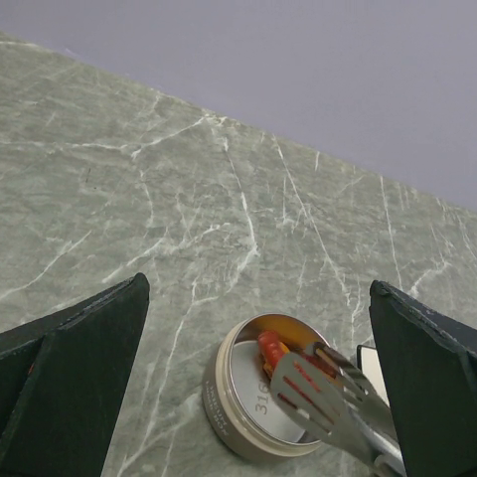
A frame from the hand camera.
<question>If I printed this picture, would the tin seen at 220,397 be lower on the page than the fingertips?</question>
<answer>yes</answer>
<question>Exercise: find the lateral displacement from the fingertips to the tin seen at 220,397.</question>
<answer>0.033 metres left</answer>
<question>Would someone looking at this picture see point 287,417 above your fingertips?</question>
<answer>no</answer>
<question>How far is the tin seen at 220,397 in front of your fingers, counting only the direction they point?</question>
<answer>0.012 metres</answer>
